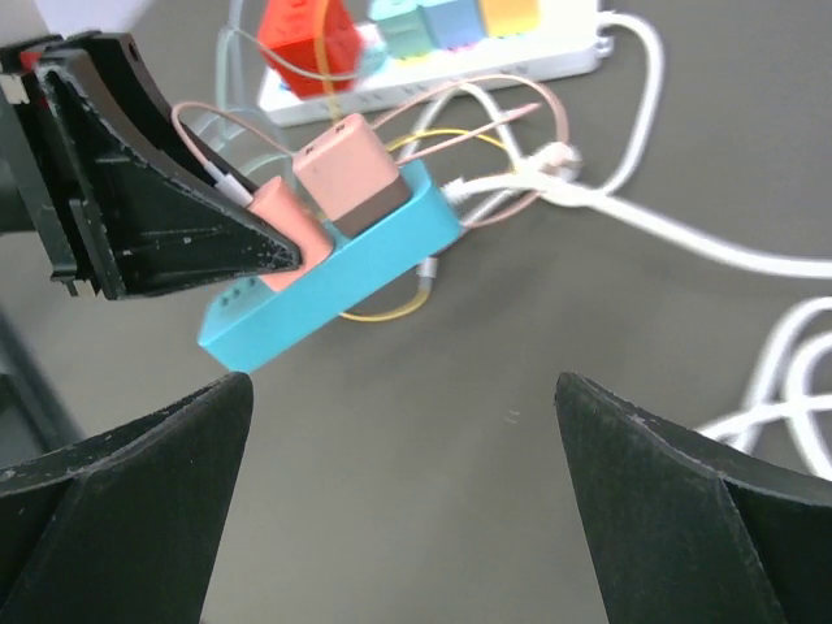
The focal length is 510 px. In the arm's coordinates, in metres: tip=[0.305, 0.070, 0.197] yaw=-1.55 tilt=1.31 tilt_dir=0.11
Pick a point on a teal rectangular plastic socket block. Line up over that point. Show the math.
Teal rectangular plastic socket block: pixel (252, 321)
Spot straight below the gripper: (507, 467)
Gap right in the picture: about -0.112 m
Gap up in the picture: about 0.066 m
Picture right, in the arm's axes = (cos(yaw), sin(yaw)) = (cos(-1.55), sin(-1.55)) = (0.021, -1.000)
Picture up, in the arm's axes = (-sin(yaw), cos(yaw)) = (1.000, 0.021)
Move = gap right * picture right + gap up * picture up = -0.112 * (0.021, -1.000) + 0.066 * (1.000, 0.021) = (0.064, 0.113) m
Target = tip + move = (0.305, 0.070) + (0.064, 0.113) = (0.369, 0.183) m
Length of the move = sqrt(0.064^2 + 0.113^2) = 0.130 m
Lined up before the move (within 0.02 m)? 0.130 >= 0.02, so no
